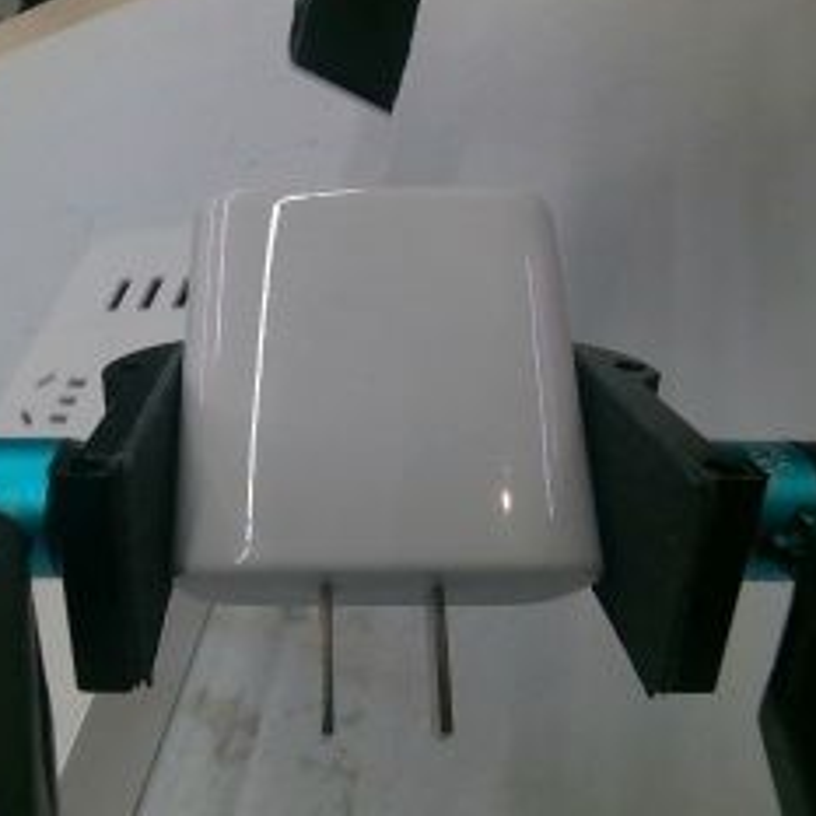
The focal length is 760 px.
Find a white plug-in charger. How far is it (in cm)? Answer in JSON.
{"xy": [383, 467], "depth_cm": 7.8}
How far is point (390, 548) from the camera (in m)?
0.076
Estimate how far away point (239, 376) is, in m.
0.082
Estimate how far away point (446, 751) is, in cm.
15.5
